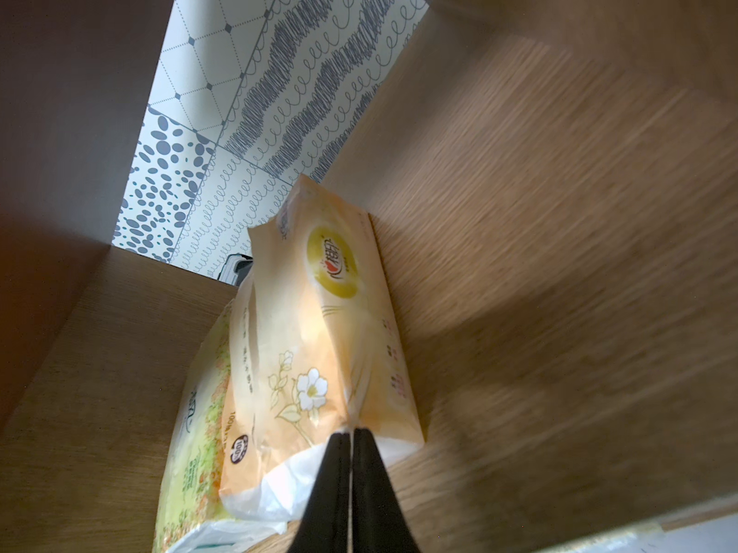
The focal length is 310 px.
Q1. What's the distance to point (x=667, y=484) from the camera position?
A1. ~6.7 cm

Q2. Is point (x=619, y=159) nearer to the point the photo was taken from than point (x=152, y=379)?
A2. yes

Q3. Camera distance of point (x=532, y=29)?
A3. ~12.6 cm

